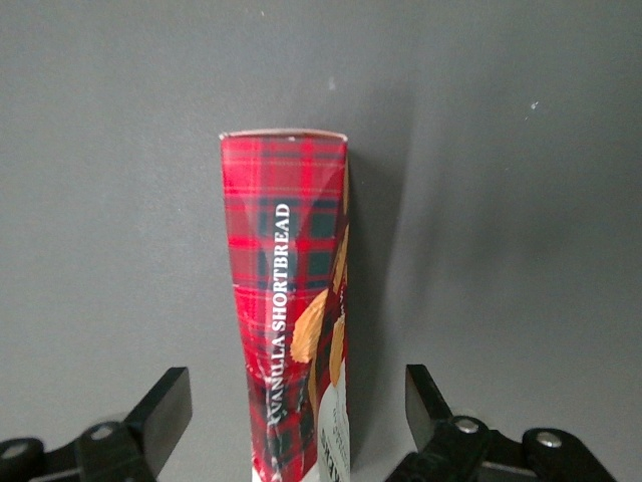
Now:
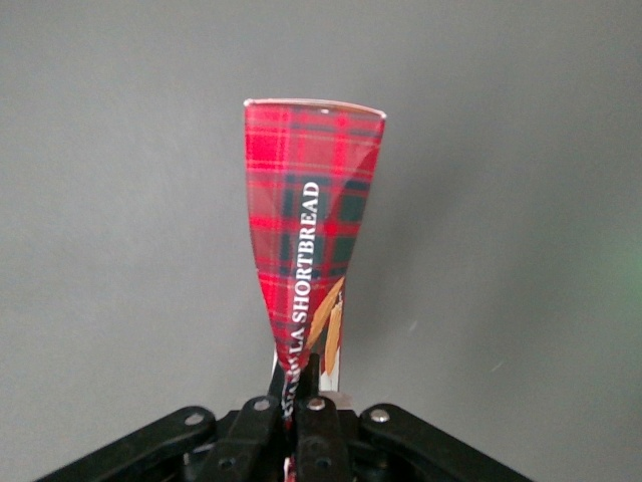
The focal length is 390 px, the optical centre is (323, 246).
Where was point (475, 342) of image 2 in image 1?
[475, 76]
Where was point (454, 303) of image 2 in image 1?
[401, 14]
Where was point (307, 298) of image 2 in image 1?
moved
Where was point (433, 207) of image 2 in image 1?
out of view
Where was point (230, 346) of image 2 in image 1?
[61, 226]
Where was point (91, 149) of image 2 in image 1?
out of view
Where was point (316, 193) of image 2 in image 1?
moved
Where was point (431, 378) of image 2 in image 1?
[415, 172]
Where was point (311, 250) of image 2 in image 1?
moved
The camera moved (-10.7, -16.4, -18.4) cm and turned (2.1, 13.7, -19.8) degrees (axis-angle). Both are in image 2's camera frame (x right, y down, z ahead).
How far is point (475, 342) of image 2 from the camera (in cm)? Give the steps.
In image 1: (475, 76)
Lens distortion: small
With the camera's turn undone = (475, 76) rotated by (-2.1, -13.7, 19.8) degrees = (416, 145)
Parallax in y = 145 - 342 = -197 px
Pixels from centre = 145 - 246 = -101 px
Depth = (focal length × move down - pixels from centre × move ahead) / parallax = (390 × (-16.4) - (-101) × (-18.4)) / (-197) = (-6396 - 1858.4) / (-197) = -8254.4 / (-197) = 41.9 cm
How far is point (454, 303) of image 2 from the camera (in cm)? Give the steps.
In image 1: (401, 14)
Lens distortion: small
With the camera's turn undone = (401, 14) rotated by (-2.1, -13.7, 19.8) degrees = (375, 64)
Parallax in y = 64 - 303 = -239 px
Pixels from centre = 64 - 246 = -182 px
Depth = (focal length × move down - pixels from centre × move ahead) / parallax = (390 × (-16.4) - (-182) × (-18.4)) / (-239) = (-6396 - 3348.8) / (-239) = -9744.8 / (-239) = 40.8 cm
